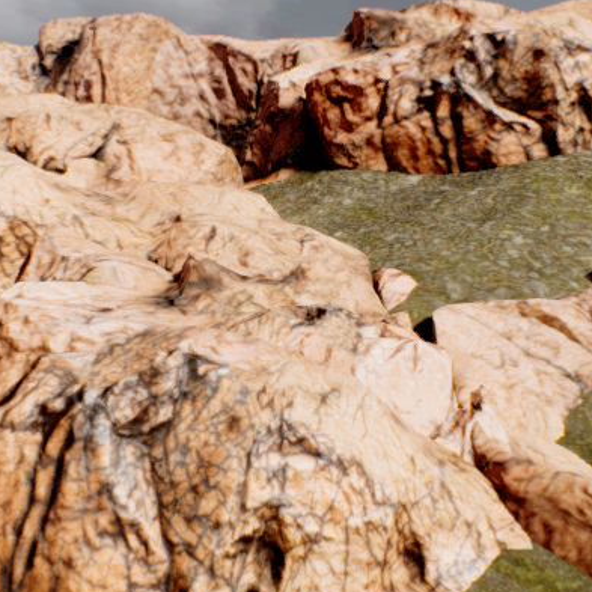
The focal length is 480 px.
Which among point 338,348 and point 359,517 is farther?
point 338,348

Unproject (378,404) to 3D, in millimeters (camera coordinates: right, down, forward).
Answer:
(2724, 3465, 16101)

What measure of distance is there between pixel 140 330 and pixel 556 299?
72.7 feet

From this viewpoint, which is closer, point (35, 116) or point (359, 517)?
point (359, 517)

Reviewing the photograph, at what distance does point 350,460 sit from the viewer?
13.5 meters

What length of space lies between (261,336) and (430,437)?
735 cm

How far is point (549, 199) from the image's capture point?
36.6m

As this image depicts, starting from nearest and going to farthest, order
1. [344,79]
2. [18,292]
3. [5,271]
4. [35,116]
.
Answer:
[18,292] < [5,271] < [35,116] < [344,79]

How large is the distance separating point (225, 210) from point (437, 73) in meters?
26.8

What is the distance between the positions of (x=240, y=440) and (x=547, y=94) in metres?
45.2

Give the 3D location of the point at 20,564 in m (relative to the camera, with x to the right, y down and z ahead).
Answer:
(-6.76, 6.51, 12.66)

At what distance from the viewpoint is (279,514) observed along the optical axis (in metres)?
12.5

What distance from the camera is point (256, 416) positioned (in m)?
13.1

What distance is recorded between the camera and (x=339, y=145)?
166 ft

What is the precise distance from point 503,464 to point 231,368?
1020 centimetres

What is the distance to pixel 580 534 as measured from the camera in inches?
575

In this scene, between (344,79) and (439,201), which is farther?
(344,79)

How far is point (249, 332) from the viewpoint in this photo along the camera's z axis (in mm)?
19411

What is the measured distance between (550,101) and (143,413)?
150 feet

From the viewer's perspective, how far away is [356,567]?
13.0m

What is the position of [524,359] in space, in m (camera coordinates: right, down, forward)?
(10.61, 2.83, 22.47)

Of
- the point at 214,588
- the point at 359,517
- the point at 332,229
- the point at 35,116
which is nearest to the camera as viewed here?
the point at 214,588

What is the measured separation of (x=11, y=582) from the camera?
500 inches
